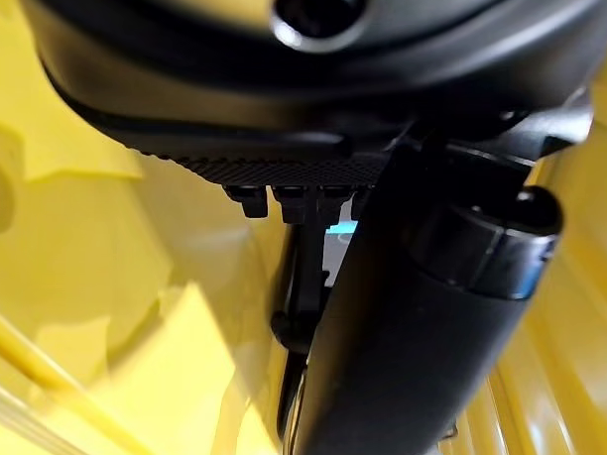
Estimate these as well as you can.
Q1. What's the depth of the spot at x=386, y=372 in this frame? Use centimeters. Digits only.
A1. 6.3

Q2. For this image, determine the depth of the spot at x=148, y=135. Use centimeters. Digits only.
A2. 6.3

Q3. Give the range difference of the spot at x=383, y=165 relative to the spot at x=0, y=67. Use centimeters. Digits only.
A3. -4.5

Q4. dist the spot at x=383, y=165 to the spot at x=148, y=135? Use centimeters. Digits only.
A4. 5.4

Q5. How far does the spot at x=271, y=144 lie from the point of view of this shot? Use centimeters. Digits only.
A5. 6.2

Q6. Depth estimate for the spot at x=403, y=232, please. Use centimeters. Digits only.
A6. 5.3

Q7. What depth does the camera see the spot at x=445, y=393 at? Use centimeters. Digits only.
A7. 6.1

